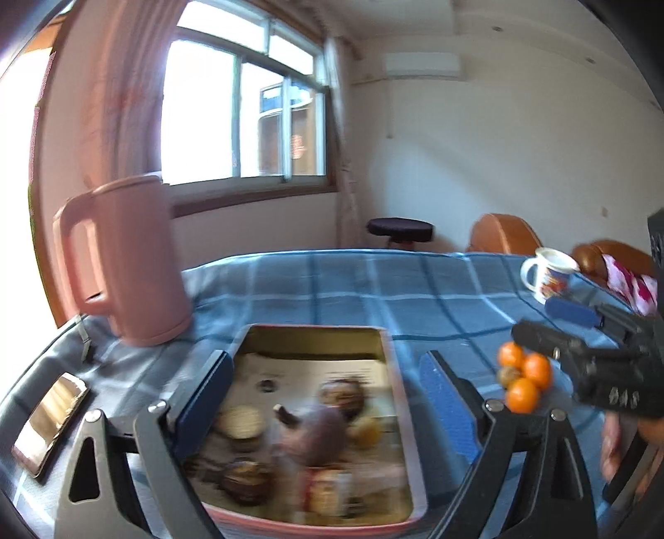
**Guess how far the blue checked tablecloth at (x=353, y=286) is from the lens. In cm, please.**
approx. 41.1 cm

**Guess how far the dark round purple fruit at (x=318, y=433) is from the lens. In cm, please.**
approx. 14.1 cm

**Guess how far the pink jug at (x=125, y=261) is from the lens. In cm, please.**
approx. 25.1 cm

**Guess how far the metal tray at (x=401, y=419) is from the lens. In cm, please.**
approx. 15.1 cm

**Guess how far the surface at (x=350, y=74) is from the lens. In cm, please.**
approx. 202.0 cm

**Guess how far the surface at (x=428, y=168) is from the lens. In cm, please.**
approx. 215.9 cm

